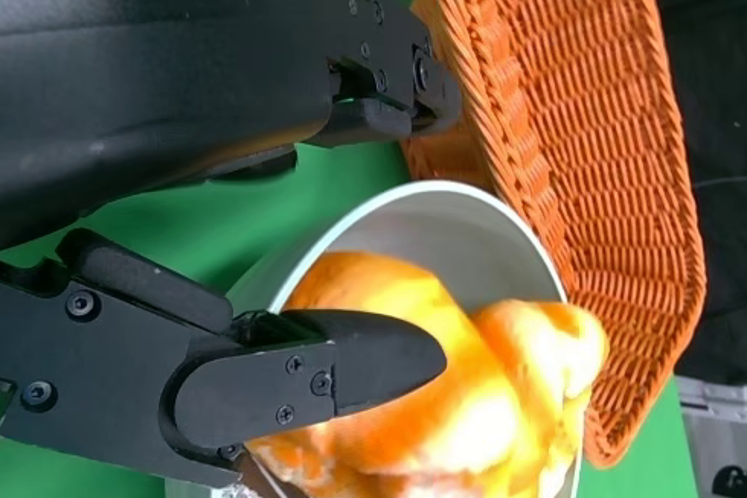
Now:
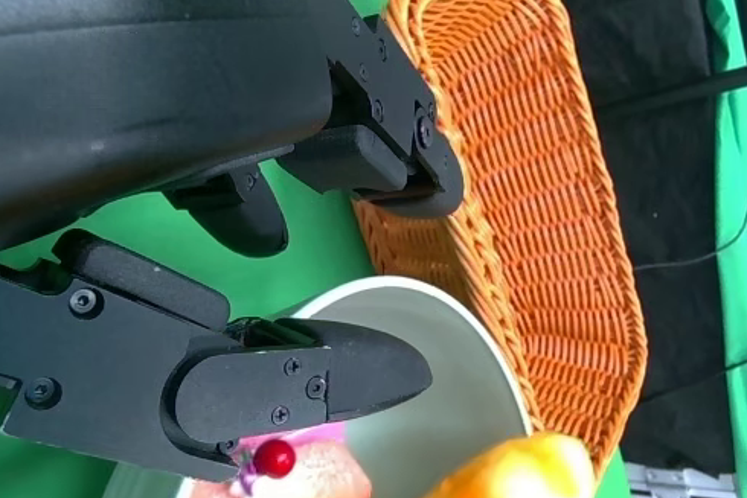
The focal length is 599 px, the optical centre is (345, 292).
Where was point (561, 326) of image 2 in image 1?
[617, 263]
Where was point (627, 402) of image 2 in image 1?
[678, 342]
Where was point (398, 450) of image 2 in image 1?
hidden
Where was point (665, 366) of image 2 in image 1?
[734, 283]
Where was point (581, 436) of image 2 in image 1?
[628, 375]
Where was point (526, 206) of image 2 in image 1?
[586, 140]
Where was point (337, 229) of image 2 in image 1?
[388, 180]
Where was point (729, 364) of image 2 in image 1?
out of view
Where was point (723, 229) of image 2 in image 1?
out of view
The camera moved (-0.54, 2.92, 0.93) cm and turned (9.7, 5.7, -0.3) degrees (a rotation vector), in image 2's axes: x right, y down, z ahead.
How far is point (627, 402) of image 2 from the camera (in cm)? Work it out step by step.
Match in image 1: (678, 342)
Lens distortion: small
Without the rotation = (678, 342) rotated by (-9.7, -5.7, 0.3) degrees = (611, 443)
Shift in y = 443 - 402 = 41 px
Pixels from centre = 443 - 292 = 151 px
Depth = (focal length * move down - pixels from centre * move ahead) / shift = (599 * 2.92 - 151 * 0.93) / 41 = (1749.08 - 140.43) / 41 = 1608.65 / 41 = 39.2 cm
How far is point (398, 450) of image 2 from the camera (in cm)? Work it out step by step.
Match in image 1: hidden, so can't triangulate
Depth by eye: about 28.8 cm
